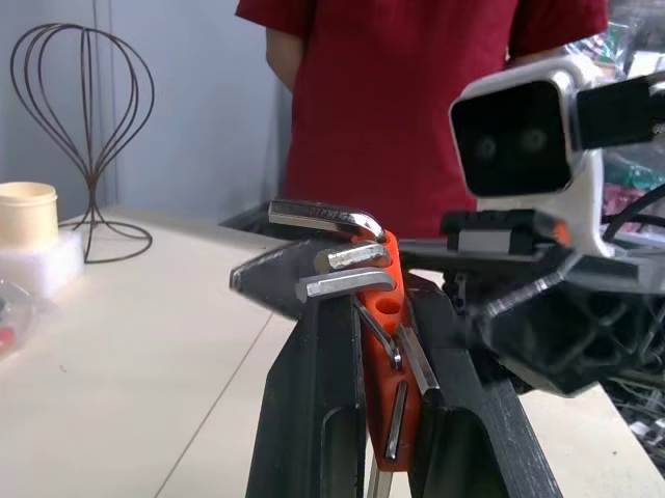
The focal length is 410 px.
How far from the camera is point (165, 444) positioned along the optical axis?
0.30 m

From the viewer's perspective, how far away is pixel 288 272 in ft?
0.35

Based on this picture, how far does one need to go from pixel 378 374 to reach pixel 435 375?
1.1 cm

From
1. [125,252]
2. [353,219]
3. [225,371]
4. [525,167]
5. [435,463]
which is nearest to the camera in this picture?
[435,463]

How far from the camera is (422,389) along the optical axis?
6.3cm

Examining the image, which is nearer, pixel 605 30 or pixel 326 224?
pixel 326 224

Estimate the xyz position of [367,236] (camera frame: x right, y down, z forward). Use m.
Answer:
(0.008, -0.003, 0.097)

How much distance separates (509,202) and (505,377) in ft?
0.35

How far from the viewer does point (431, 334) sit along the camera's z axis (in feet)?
0.24

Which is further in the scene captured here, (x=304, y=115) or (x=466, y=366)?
(x=304, y=115)

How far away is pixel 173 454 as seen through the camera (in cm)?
29.4

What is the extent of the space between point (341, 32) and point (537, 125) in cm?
56.0

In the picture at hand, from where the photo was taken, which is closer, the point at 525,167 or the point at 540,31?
the point at 525,167

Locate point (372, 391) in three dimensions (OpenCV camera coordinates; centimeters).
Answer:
(0.7, 2.5, 7.1)

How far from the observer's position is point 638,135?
0.13m

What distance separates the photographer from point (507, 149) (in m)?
0.15

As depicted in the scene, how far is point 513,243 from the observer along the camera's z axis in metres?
0.13

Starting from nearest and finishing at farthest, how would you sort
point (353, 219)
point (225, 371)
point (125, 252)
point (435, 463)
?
1. point (435, 463)
2. point (353, 219)
3. point (225, 371)
4. point (125, 252)

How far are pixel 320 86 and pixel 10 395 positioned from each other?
56.8 centimetres

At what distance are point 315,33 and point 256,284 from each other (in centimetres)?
65.3

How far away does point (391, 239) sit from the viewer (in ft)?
0.31

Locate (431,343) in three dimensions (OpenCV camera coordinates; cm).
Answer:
(1.7, 1.6, 7.0)
